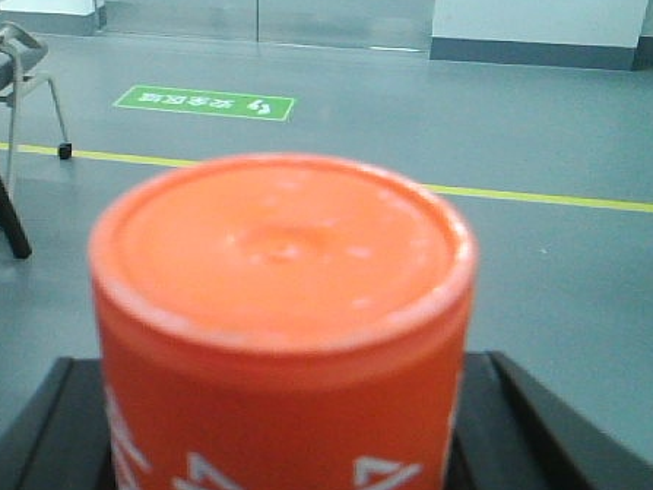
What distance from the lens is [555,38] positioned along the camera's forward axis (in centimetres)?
358.3

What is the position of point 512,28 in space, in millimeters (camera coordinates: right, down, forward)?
(907, -1067, 3581)

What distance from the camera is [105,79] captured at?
132.22 inches

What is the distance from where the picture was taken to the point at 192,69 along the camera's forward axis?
3514mm

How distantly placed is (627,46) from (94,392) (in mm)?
3894

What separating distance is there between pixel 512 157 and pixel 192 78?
1.57 meters

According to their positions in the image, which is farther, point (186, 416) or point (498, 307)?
point (498, 307)

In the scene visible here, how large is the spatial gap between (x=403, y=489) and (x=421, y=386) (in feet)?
0.04

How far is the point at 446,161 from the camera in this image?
267.2 centimetres

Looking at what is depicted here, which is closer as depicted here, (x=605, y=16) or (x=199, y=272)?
(x=199, y=272)

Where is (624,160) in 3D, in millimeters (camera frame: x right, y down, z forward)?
(1087, -315, 2737)

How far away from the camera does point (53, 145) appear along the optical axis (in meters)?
2.67

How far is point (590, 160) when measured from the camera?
107.37 inches

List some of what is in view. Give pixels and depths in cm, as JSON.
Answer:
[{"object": "orange capacitor", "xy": [282, 362], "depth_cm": 6.9}]

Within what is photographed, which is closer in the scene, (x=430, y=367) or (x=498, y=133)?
(x=430, y=367)

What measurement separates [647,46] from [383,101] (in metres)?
1.46

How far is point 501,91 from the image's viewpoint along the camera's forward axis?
335.6cm

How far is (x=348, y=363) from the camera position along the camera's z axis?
0.07 metres
